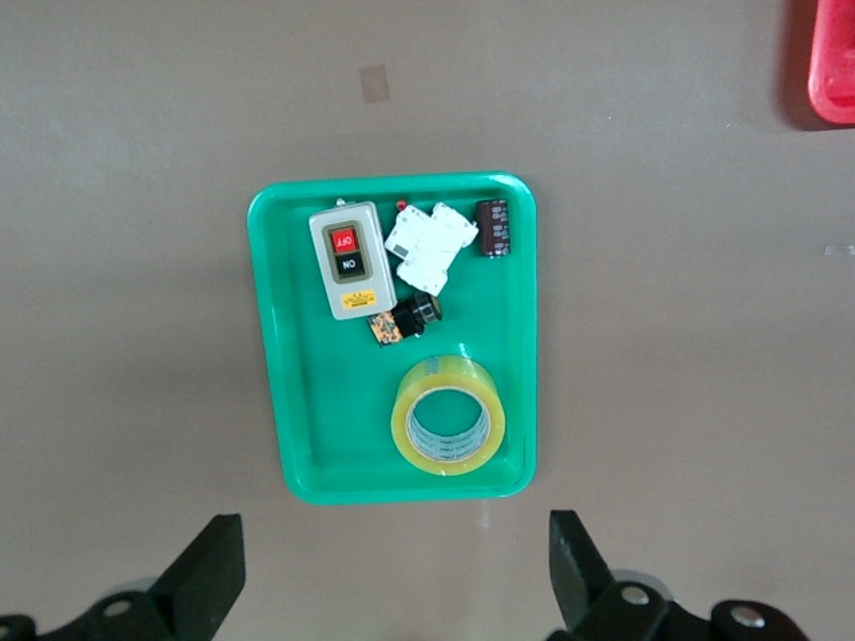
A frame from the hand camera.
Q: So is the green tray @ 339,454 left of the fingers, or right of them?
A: Left, judging by the image.
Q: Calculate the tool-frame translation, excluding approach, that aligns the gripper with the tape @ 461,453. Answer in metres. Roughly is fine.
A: It's 0.04 m right and 0.10 m down in the gripper's frame.
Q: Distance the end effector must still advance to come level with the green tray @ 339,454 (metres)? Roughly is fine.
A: Around 0.40 m forward.
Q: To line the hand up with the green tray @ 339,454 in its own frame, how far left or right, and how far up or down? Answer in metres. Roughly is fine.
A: It's 0.09 m left and 0.11 m down.
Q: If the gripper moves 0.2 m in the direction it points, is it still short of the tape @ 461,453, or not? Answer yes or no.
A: Yes.
